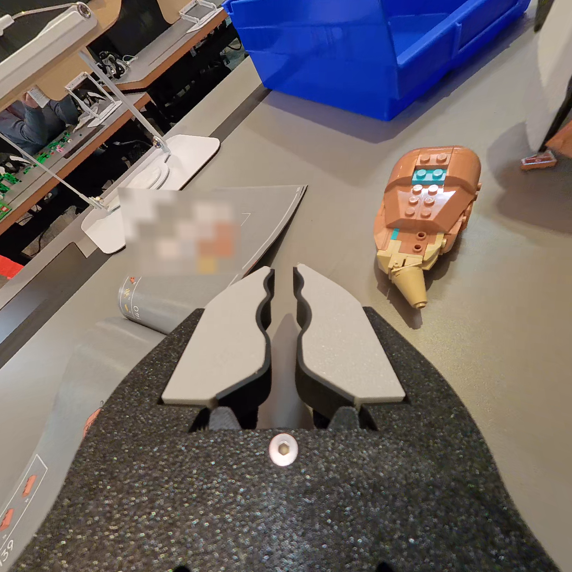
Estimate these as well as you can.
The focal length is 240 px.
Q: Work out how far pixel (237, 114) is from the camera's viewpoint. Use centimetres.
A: 38.3 cm
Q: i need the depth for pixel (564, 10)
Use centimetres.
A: 11.3 cm
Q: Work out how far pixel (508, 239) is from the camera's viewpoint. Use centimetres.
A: 14.7 cm
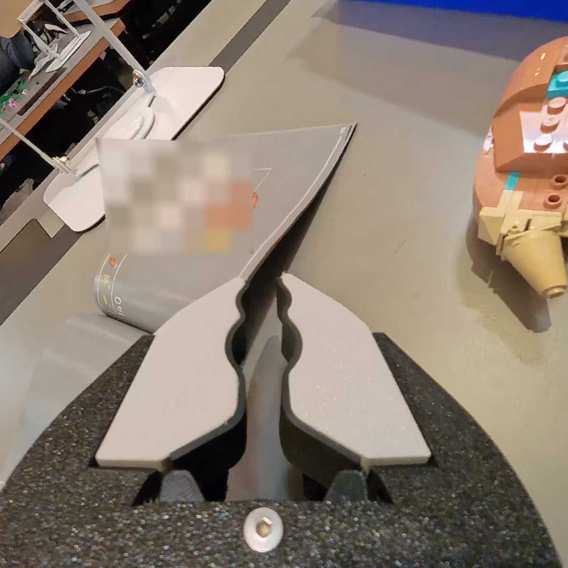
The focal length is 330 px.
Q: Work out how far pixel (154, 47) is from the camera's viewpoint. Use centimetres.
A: 189.0 cm
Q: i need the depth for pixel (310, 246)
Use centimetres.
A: 19.6 cm
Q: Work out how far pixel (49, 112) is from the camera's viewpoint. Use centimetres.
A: 140.3 cm
